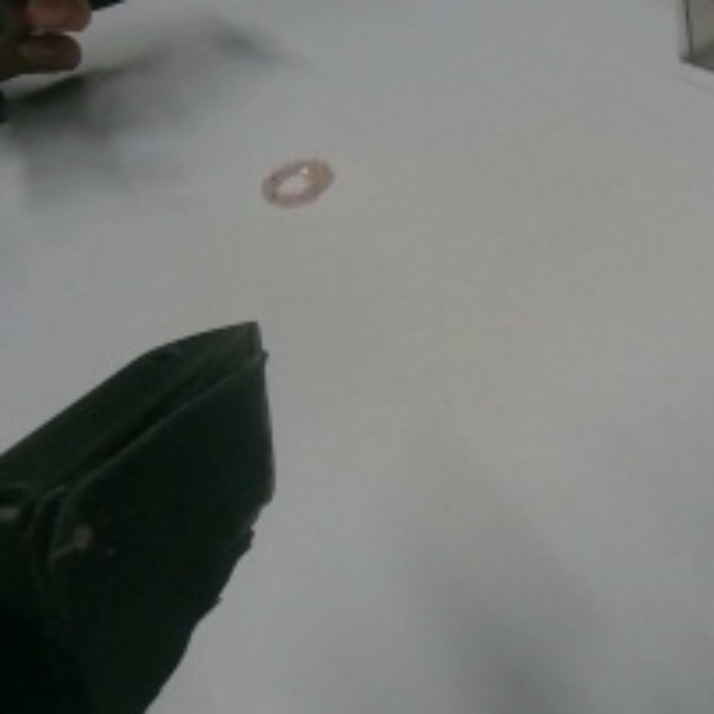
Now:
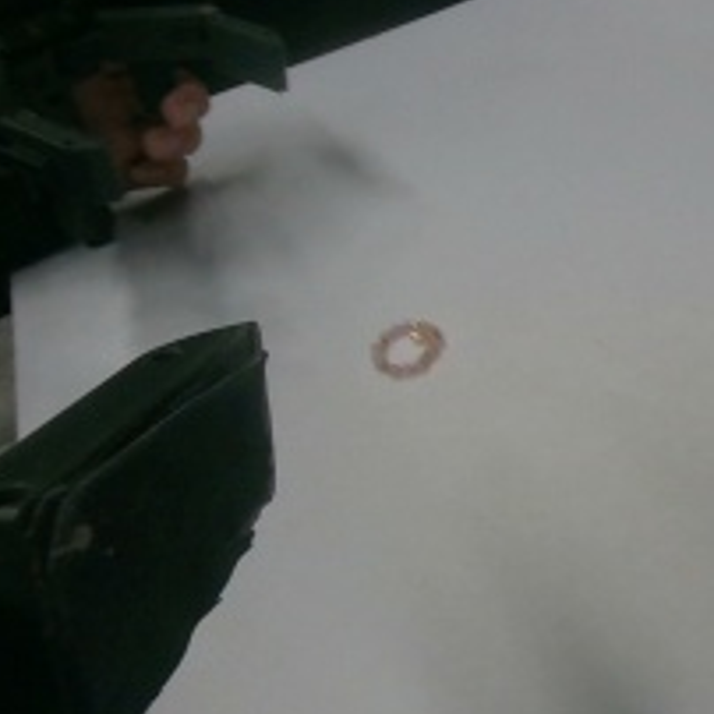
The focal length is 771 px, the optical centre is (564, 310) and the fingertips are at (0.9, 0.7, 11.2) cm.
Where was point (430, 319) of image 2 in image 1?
[320, 157]
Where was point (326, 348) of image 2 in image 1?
[218, 187]
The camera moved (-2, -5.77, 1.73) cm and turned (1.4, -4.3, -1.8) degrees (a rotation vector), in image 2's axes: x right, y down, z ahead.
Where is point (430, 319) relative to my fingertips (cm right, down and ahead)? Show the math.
In image 1: (320, 157)
Lens distortion: small
Without the rotation = (320, 157) rotated by (-1.4, 4.3, 1.8) degrees = (388, 173)
Parallax in y = 173 - 319 = -146 px
Pixels from centre = 173 - 310 = -137 px
Depth = (focal length · move down - pixels from centre · move ahead) / parallax = (771 · (-5.77) - (-137) · 1.73) / (-146) = (-4448.67 - (-237.01)) / (-146) = -4211.66 / (-146) = 28.8 cm
Right of the camera = (x - centre x) · depth / focal length = (430 - 564) · 28.8 / 771 = -5.0 cm
Down from the camera = (y - centre y) · depth / focal length = (319 - 310) · 28.8 / 771 = 0.3 cm
Offset = (right, down, depth) - fingertips = (-5.0, 0.3, 28.8) - (0.9, 0.7, 11.2) = (-5.9, -0.4, 17.6) cm
Would closing now pinch that exact spot? no
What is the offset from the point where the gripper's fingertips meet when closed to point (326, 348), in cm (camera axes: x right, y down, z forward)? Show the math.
In image 1: (218, 187)
Lens distortion: small
Without the rotation = (218, 187) rotated by (-1.4, 4.3, 1.8) degrees = (290, 200)
Parallax in y = 200 - 348 = -148 px
Pixels from centre = 200 - 310 = -110 px
Depth = (focal length · move down - pixels from centre · move ahead) / parallax = (771 · (-5.77) - (-110) · 1.73) / (-148) = (-4448.67 - (-190.3)) / (-148) = -4258.37 / (-148) = 28.8 cm
Right of the camera = (x - centre x) · depth / focal length = (326 - 564) · 28.8 / 771 = -8.9 cm
Down from the camera = (y - centre y) · depth / focal length = (348 - 310) · 28.8 / 771 = 1.4 cm
Offset = (right, down, depth) - fingertips = (-8.9, 1.4, 28.8) - (0.9, 0.7, 11.2) = (-9.8, 0.7, 17.6) cm
Would closing now pinch that exact spot? no
